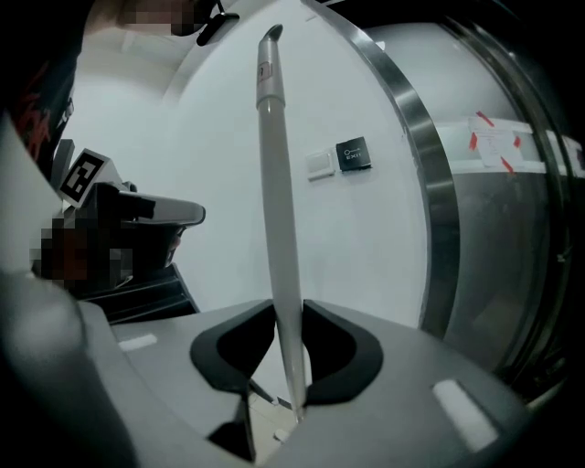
**Question:** i need the depth for point (368, 166)
Use millimeters. Just the number.
**Answer:** 336

**Question:** Range to point (228, 218)? Use millimeters. Just the number.
**Answer:** 667

**Question:** Pick the nearer of point (168, 284) and point (420, 256).
**Answer:** point (420, 256)

**Question:** Camera-to-point (248, 109) range? Use millimeters. Just the number.
**Answer:** 562

**Question:** How far from the camera would you say point (213, 275) is? Use millimeters. Just the number.
**Answer:** 806

**Question:** Work out how far point (327, 252) is from the camera's viewpoint. Use millimeters. Just the number.
**Answer:** 418

